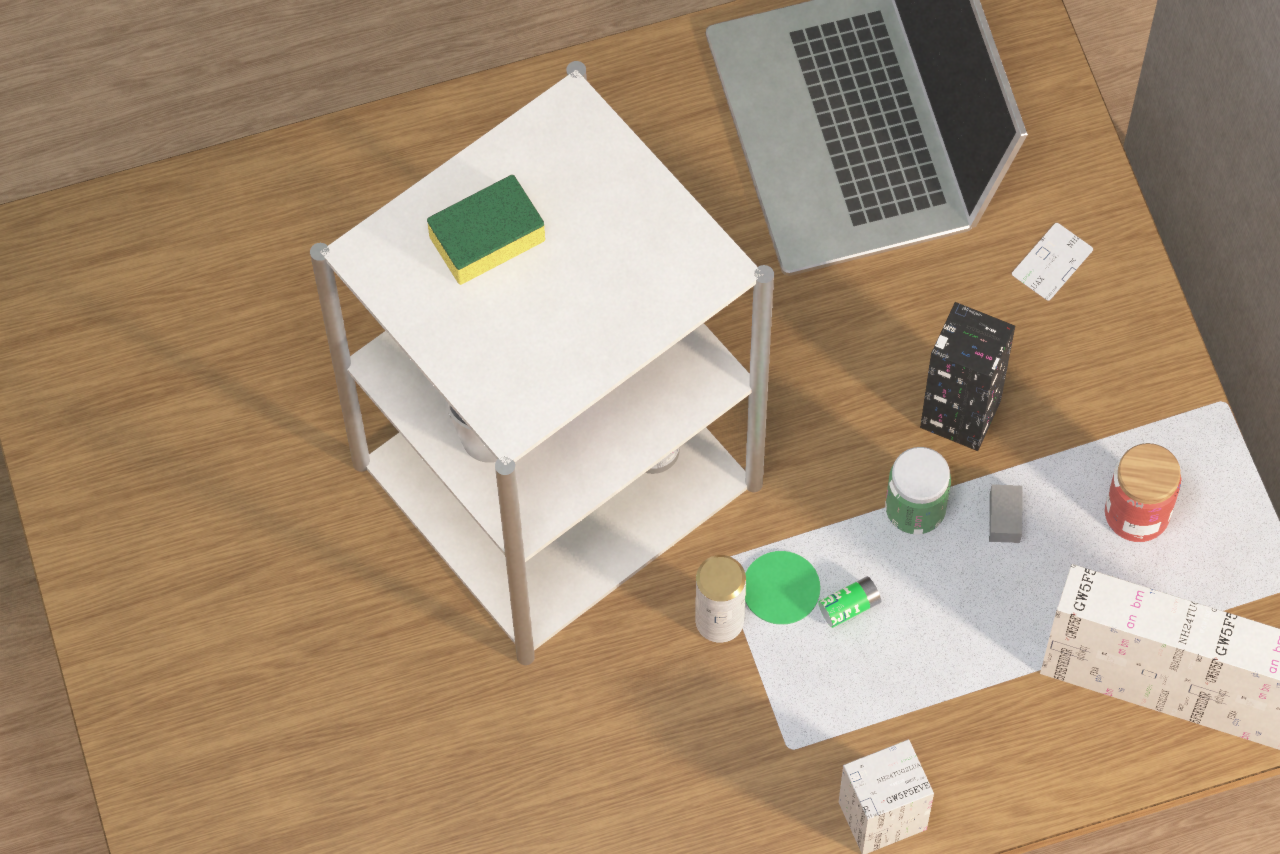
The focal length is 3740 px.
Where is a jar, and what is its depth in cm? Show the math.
Pixel: (1143, 492)
Edges: (1111, 484), (1175, 501)
Span in the image = √((1175 − 1111)² + (501 − 484)²) = 66 px
Physical span ≈ 7.1 cm
Distance from the camera = focal length × physical span / span in the image = 3740 × 7.1 / 66 = 402.3 cm
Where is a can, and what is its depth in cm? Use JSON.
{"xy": [720, 598], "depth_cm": 395.5}
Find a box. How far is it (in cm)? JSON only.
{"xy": [885, 797], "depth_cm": 387.2}
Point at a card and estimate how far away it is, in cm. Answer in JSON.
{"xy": [1052, 261], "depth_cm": 425.8}
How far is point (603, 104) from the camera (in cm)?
374.2
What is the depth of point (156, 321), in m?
4.24
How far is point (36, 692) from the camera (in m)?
4.83
